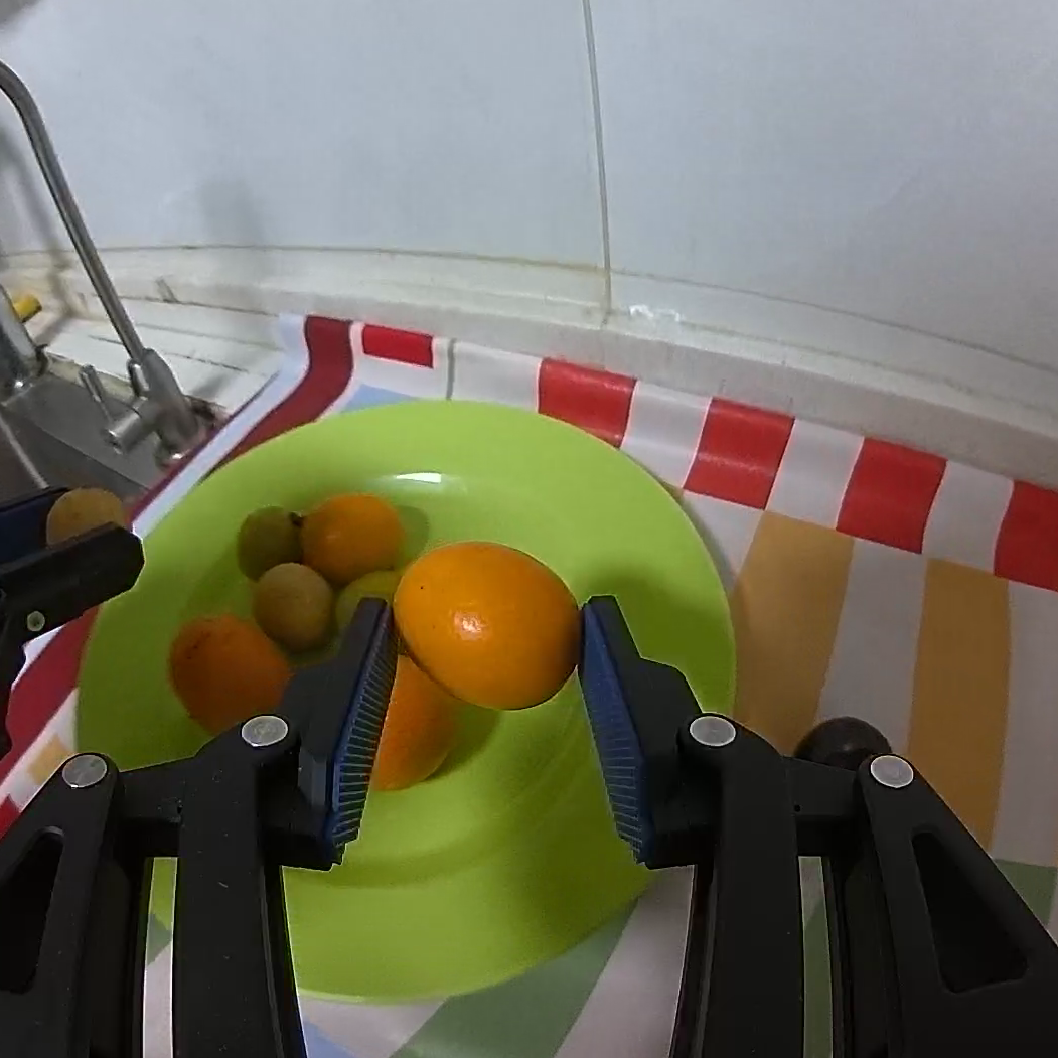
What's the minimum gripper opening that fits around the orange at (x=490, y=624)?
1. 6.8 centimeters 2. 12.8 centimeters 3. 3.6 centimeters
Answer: 3
